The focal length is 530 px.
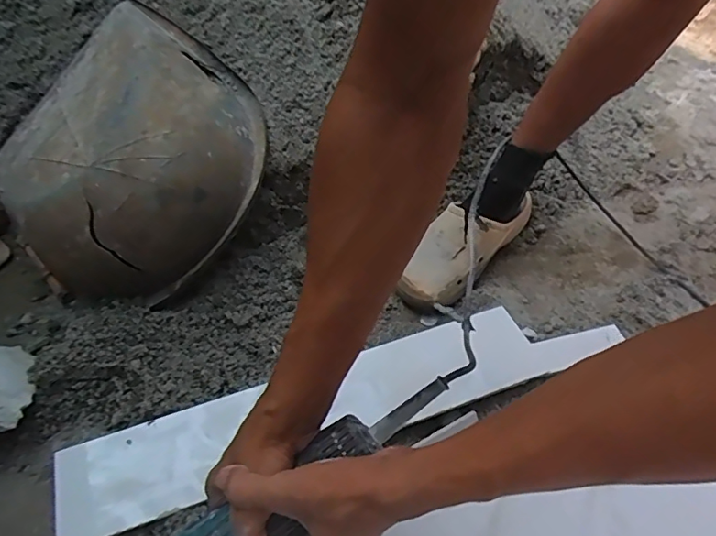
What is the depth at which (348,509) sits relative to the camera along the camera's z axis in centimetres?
33.1

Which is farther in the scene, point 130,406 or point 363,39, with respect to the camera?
point 130,406

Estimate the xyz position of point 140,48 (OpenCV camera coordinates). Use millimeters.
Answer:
(-288, -292, 700)

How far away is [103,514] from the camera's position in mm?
542

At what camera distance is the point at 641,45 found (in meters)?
0.633

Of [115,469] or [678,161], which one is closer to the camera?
[115,469]

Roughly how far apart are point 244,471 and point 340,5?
2.159 feet

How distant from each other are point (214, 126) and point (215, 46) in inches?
7.01

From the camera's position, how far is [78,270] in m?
0.686

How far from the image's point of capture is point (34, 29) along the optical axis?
850 millimetres

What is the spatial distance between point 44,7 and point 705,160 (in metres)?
1.175

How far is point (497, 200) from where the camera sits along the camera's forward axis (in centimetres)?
75.9

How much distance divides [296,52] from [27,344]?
54.7 centimetres

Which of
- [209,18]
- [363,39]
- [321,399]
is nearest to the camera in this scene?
[363,39]

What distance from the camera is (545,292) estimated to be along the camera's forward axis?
0.800m

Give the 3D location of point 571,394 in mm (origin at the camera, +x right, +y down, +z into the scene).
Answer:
(110, 65, 271)

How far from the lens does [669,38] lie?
62.6cm

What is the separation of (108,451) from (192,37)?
59.2cm

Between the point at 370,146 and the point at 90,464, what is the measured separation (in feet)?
1.632

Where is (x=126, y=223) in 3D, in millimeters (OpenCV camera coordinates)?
(-278, -54, 629)

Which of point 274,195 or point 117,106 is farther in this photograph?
point 274,195

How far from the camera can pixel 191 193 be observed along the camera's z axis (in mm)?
644

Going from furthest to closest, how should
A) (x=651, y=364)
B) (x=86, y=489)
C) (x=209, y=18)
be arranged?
(x=209, y=18), (x=86, y=489), (x=651, y=364)
